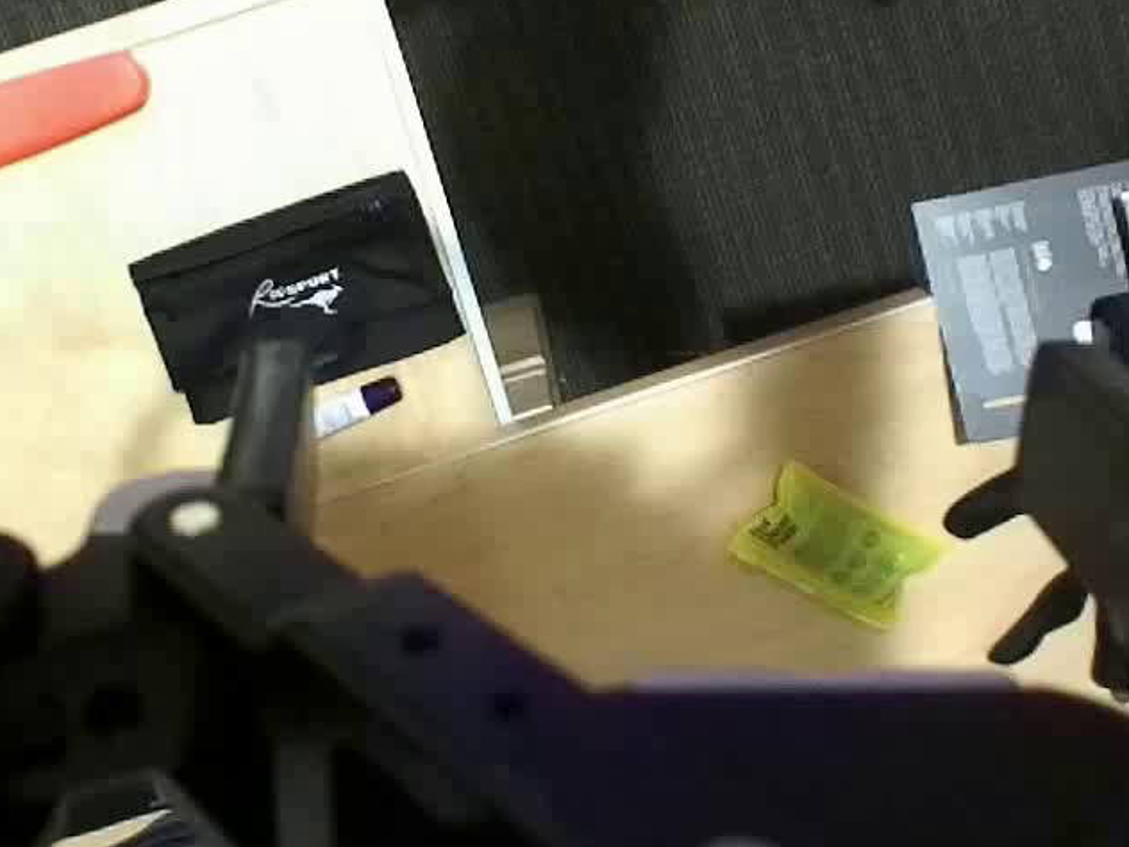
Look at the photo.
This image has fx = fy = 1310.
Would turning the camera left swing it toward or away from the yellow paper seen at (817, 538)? away from
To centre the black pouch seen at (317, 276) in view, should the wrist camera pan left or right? left
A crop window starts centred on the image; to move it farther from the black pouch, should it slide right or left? right
